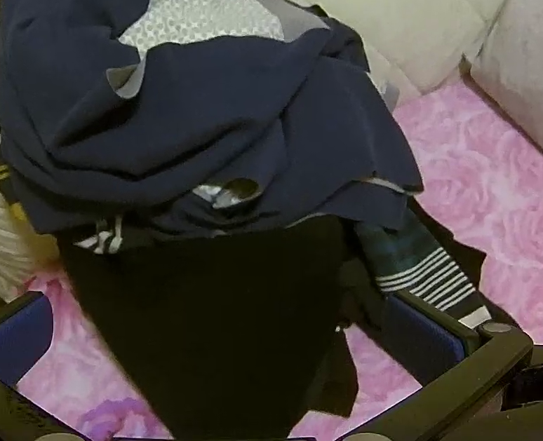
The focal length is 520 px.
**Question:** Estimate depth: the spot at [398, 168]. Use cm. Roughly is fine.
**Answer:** roughly 44 cm

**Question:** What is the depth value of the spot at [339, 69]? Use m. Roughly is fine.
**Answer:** roughly 0.40 m

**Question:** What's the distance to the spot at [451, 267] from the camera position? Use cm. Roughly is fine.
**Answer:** roughly 45 cm

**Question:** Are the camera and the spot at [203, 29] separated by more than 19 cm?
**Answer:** yes

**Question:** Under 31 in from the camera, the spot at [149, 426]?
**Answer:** yes

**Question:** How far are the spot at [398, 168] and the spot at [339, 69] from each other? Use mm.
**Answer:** roughly 100 mm

